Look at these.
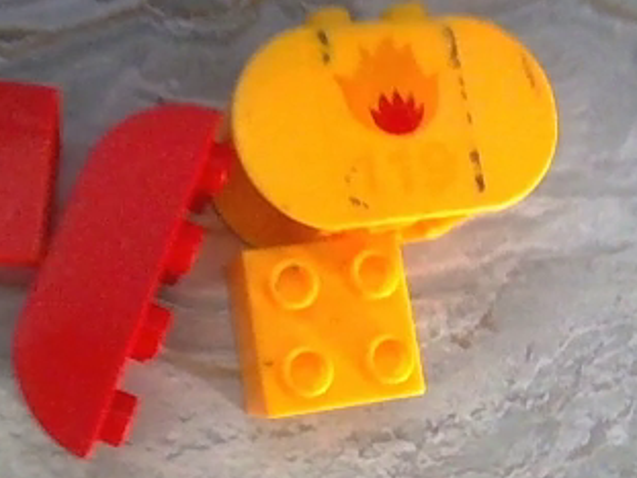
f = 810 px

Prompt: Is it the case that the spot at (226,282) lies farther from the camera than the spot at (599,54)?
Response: No.

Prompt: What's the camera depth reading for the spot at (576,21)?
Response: Approximately 0.206 meters.

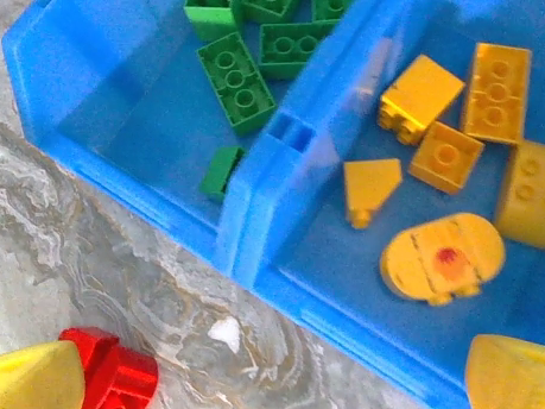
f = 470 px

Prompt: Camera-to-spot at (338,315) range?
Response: Approximately 0.233 meters.

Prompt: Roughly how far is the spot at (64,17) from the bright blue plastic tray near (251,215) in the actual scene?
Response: Approximately 0.149 meters.

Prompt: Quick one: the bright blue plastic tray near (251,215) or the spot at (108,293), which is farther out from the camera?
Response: The spot at (108,293).

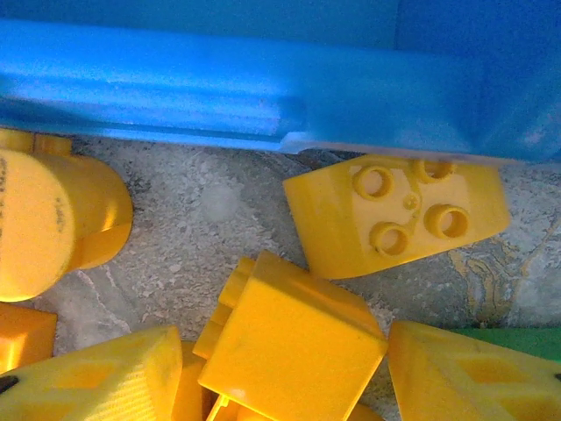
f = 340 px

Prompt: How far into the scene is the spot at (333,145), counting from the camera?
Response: Approximately 0.060 meters.

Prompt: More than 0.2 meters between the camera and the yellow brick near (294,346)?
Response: No.

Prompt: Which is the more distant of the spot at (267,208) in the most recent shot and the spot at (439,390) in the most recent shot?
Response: The spot at (267,208) in the most recent shot.

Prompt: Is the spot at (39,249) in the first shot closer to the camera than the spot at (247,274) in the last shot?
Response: No.

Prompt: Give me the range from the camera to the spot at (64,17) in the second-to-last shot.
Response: Approximately 0.238 meters.

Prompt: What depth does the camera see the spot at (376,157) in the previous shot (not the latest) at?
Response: Approximately 0.298 meters.

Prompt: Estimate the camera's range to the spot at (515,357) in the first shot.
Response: Approximately 0.184 meters.

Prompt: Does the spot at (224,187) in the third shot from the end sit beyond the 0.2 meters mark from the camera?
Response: No.

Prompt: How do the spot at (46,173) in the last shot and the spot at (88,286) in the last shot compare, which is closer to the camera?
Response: The spot at (46,173) in the last shot.

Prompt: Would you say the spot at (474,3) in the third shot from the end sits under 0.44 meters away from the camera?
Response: Yes.

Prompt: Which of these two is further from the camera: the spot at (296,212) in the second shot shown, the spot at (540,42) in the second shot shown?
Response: The spot at (540,42) in the second shot shown.

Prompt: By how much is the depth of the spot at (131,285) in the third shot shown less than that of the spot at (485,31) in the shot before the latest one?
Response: 0.184 meters.

